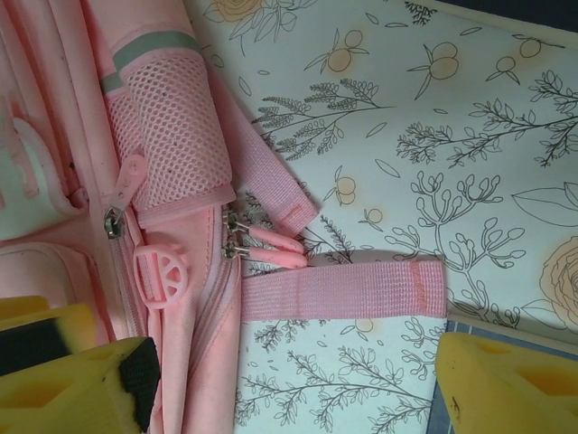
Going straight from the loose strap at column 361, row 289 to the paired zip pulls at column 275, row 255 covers 1.9 in.
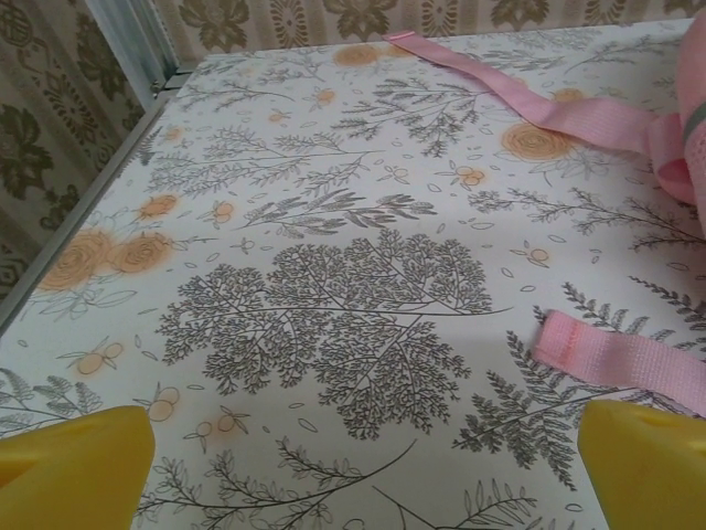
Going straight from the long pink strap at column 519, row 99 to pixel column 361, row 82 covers 4.7 in.
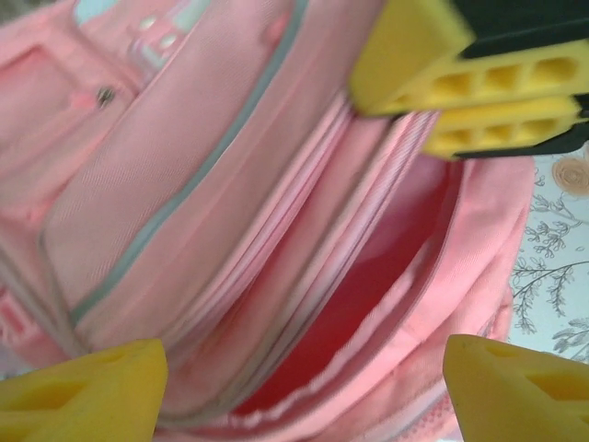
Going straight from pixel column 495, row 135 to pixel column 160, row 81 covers 7.5 in.
